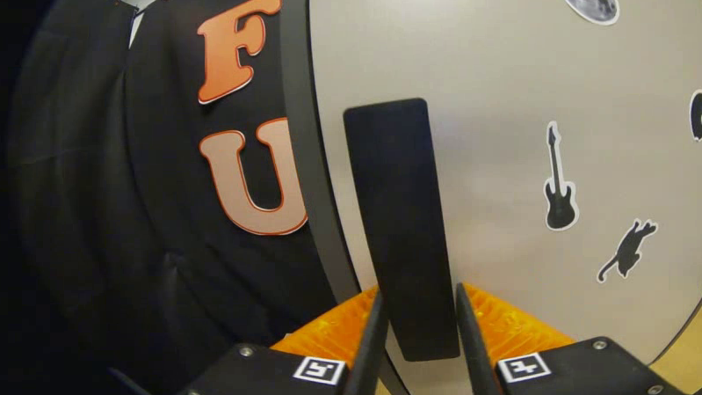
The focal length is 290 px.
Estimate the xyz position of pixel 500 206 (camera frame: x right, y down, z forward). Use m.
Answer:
(0.070, 0.006, 0.124)

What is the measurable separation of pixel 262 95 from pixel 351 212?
549 millimetres

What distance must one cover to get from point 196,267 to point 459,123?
91.1 cm

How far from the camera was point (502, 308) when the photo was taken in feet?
0.339

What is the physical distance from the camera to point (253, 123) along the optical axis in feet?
1.959

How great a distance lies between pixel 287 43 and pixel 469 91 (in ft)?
0.304

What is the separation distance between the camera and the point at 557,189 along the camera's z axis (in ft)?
0.372

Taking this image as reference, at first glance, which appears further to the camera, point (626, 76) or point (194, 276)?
point (194, 276)

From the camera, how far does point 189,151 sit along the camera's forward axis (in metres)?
0.684

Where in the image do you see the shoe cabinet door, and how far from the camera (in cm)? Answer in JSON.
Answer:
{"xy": [521, 121], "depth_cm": 11.0}

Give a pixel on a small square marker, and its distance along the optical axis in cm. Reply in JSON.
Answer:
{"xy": [319, 369], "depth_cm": 7.1}

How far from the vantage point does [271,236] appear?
2.232ft

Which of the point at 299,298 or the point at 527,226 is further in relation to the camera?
the point at 299,298

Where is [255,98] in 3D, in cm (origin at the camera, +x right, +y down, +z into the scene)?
(-22.5, -23.7, 58.4)

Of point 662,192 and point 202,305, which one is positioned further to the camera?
point 202,305

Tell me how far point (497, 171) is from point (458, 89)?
47 mm

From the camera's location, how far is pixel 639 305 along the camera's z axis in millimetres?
123

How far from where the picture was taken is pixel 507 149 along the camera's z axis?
4.53 inches

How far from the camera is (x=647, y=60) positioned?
7.5cm
